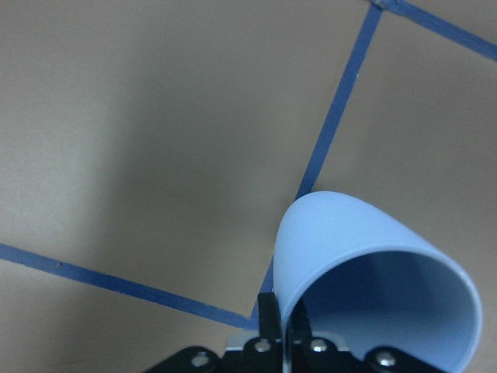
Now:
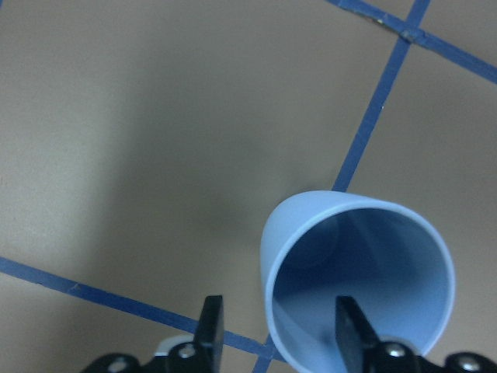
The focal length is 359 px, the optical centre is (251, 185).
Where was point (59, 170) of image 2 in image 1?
[22, 139]
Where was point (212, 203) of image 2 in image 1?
[189, 167]
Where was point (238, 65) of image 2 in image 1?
[206, 13]
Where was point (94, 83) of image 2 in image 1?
[52, 42]
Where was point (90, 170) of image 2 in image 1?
[55, 137]
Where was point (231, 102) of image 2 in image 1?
[202, 55]
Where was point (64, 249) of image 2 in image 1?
[35, 224]
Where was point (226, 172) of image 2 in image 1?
[201, 132]
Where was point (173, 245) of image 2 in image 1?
[150, 214]
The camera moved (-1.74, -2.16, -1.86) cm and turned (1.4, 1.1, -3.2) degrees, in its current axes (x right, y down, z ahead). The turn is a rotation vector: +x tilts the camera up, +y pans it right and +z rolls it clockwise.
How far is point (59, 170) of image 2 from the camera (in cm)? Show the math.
In image 1: (22, 139)
Lens distortion: small
With the camera's turn undone = (22, 139) rotated by (-1.4, -1.1, 3.2) degrees = (16, 134)
Disparity in x = 16 - 59 = -43 px
Pixels from centre = 16 - 251 = -235 px
Depth = (focal length * move right - pixels from centre * move ahead) / disparity = (359 * (-1.74) - (-235) * (-1.86)) / (-43) = (-624.66 - 437.1) / (-43) = -1061.76 / (-43) = 24.7 cm
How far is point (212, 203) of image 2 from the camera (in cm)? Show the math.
In image 1: (189, 167)
Lens distortion: small
With the camera's turn undone = (189, 167) rotated by (-1.4, -1.1, 3.2) degrees = (183, 172)
Disparity in y = 172 - 203 = -31 px
Pixels from centre = 172 - 185 = -13 px
Depth = (focal length * move down - pixels from centre * move ahead) / disparity = (359 * (-2.16) - (-13) * (-1.86)) / (-31) = (-775.44 - 24.18) / (-31) = -799.62 / (-31) = 25.8 cm
